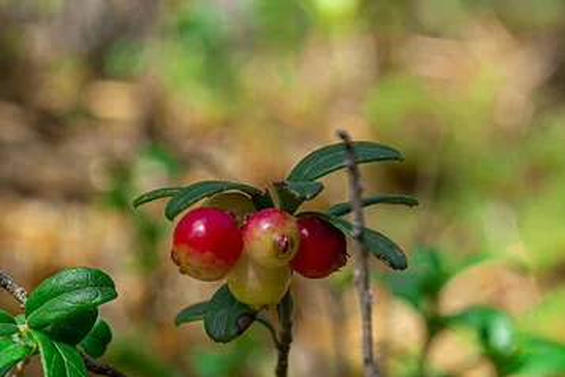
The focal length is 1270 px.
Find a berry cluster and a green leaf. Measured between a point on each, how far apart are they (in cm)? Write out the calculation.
Berry cluster: at (255, 249), depth ~ 15.5 cm
Green leaf: at (339, 159), depth ~ 16.7 cm
Offset in the image plane ~ 1.6 cm
Depth offset = 16.7 - 15.5 = 1.2 cm
Total distance = sqrt(offset in the image plane**2 + depth offset**2) = sqrt(1.6**2 + 1.2**2) = 2.0 cm
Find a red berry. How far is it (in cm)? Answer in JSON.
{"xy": [206, 244], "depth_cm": 15.6}
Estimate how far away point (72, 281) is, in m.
0.164
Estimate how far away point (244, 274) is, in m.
0.160
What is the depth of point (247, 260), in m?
0.160
